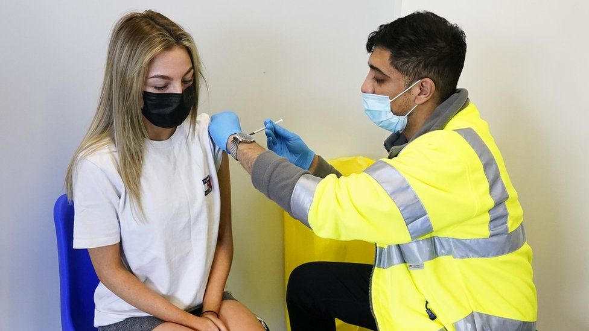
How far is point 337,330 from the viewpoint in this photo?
6.72 ft

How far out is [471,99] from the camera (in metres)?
2.06

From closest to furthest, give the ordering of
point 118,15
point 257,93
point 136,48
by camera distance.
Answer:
point 136,48 → point 118,15 → point 257,93

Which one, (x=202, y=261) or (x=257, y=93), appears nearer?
(x=202, y=261)

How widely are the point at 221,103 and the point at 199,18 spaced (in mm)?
299

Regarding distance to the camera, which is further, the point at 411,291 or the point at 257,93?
the point at 257,93

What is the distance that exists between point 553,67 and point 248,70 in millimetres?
1064

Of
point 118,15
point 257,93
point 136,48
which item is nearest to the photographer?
point 136,48

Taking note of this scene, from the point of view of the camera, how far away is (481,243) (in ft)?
4.36

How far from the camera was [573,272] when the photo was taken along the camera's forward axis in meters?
1.82

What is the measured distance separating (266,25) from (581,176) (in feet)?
4.01

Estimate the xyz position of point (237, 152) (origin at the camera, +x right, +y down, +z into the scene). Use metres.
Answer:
(-0.16, -0.04, 1.41)

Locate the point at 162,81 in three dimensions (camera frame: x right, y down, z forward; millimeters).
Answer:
(-339, -216, 1307)

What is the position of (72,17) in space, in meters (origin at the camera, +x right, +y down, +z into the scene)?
(-0.64, -0.43, 1.46)

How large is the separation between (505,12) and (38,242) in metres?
1.78

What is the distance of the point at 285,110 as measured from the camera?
6.50ft

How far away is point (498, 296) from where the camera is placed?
1.35m

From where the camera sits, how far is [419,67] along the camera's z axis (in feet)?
4.66

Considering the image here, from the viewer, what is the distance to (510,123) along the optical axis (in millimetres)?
1924

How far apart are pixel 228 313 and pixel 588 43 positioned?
143 cm

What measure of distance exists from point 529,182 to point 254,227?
3.48 feet

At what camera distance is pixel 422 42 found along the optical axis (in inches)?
55.3
